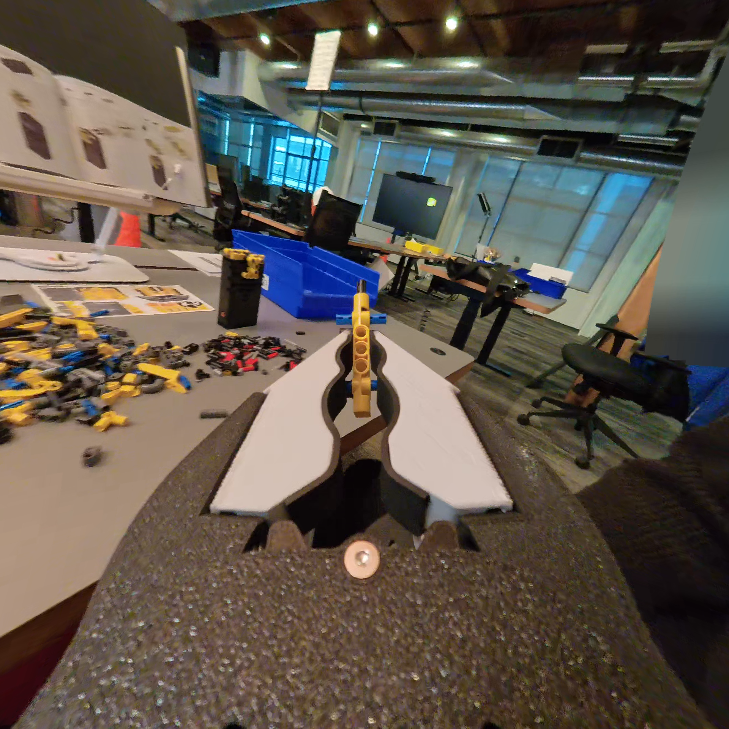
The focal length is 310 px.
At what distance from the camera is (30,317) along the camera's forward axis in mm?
341

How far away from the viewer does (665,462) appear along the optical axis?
0.259 m

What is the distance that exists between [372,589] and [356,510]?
11.17 inches

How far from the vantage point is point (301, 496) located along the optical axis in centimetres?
6.6

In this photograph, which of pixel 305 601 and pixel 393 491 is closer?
pixel 305 601

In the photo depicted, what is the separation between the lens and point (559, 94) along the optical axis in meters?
3.661

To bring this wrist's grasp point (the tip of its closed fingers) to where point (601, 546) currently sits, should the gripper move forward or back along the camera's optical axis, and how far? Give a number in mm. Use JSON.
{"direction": "back", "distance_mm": 95}

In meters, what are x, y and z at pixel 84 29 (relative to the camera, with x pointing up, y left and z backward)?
(0.452, 0.378, -0.412)

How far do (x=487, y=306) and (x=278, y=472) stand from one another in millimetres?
1673

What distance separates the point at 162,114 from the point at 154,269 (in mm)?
266

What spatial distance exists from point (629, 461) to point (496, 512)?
1.044ft

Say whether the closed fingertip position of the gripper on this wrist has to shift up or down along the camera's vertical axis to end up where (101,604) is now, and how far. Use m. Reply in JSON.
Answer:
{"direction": "down", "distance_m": 0.053}

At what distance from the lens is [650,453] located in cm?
211.9

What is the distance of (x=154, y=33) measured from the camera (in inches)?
19.11

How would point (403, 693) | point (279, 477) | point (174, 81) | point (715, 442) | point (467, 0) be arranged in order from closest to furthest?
1. point (403, 693)
2. point (279, 477)
3. point (715, 442)
4. point (174, 81)
5. point (467, 0)

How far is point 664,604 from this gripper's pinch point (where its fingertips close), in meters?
0.285

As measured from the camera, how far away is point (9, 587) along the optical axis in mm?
146

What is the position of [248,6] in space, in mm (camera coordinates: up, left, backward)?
(3879, 1252, -3312)

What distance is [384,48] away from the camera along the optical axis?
14.277 ft

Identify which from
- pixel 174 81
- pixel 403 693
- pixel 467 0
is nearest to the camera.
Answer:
pixel 403 693

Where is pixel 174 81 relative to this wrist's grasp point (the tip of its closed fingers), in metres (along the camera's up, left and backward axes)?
(0.463, 0.319, -0.362)

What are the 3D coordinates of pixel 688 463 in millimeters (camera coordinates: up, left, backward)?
(-78, -256, -242)

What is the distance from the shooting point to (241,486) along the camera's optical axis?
6.8cm

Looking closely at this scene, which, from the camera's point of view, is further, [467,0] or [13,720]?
[467,0]

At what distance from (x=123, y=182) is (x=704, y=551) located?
757mm

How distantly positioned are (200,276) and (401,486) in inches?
28.53
